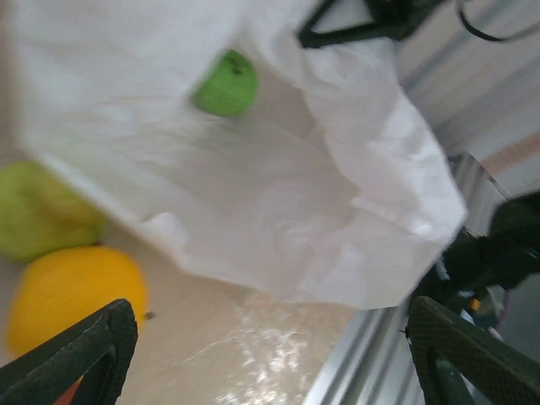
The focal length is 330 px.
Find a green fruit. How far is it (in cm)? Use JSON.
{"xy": [228, 92], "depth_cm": 34.2}
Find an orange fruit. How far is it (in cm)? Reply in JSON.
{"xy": [64, 286], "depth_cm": 17.8}
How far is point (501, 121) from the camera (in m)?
0.59
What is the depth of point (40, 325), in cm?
16.9
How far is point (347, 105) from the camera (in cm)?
28.7
